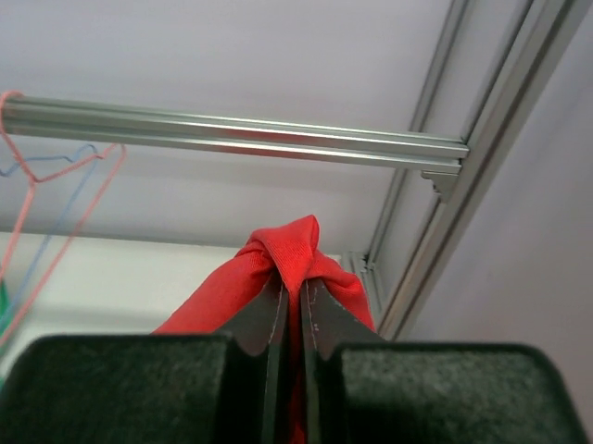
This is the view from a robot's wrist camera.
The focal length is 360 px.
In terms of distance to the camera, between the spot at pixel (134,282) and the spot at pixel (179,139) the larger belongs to the spot at pixel (134,282).
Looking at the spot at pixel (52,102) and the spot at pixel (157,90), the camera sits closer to the spot at pixel (52,102).
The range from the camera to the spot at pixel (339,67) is 681 mm.
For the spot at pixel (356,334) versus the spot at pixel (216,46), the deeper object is the spot at pixel (216,46).
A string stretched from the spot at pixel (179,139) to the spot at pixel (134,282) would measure 563 mm.
